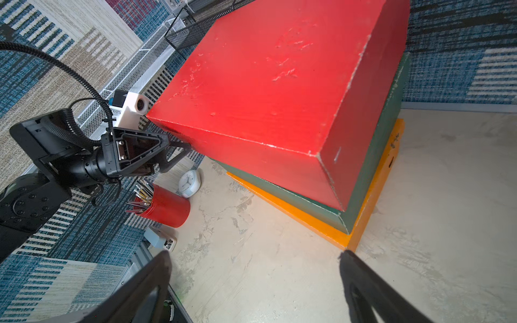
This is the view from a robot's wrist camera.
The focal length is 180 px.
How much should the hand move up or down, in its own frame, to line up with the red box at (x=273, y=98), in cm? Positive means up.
6.1
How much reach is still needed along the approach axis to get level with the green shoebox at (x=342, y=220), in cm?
11.4
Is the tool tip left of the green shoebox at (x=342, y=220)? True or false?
True
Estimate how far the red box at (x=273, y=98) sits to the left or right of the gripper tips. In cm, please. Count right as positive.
1.5
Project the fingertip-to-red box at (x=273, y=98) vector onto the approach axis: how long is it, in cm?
11.2
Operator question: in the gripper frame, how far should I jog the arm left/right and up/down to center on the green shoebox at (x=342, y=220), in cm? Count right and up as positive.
[10.9, -8.0]
